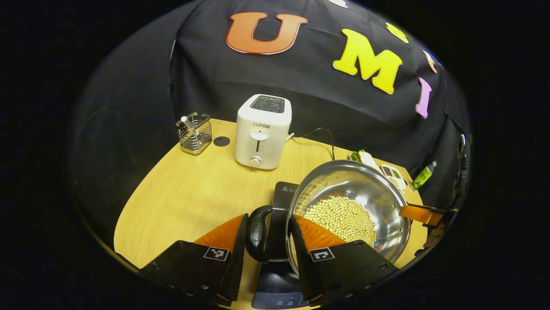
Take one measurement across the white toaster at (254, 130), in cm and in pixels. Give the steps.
Real size ≈ 11.2 cm
Edges: (236, 127), (288, 136)
Size in the image = sqrt((288 - 236)^2 + (136 - 127)^2) = 53 px
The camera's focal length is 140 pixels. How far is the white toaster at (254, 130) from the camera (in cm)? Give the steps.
Depth = focal length * real size / size in the image = 140 * 11.2 / 53 = 29.6 cm
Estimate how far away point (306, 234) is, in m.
0.10
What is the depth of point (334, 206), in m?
0.22
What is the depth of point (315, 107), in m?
0.51
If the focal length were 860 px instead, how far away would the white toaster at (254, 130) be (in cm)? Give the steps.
Depth = focal length * real size / size in the image = 860 * 11.2 / 53 = 181.7 cm
